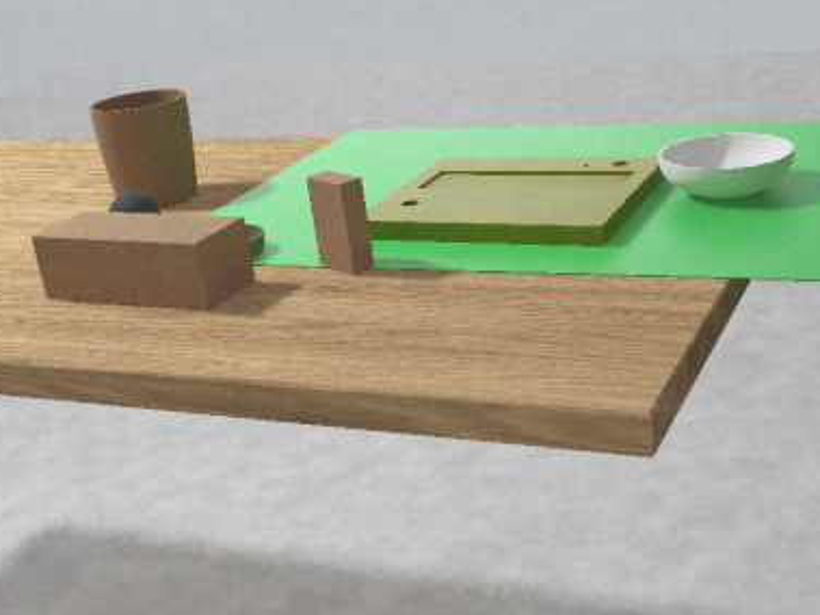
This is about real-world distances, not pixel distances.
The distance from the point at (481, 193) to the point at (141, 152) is 34 centimetres.
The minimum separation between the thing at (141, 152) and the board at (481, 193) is 23 centimetres.
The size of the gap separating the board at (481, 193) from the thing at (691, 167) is 1 centimetre.
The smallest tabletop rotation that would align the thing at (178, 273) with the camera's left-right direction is 27°.
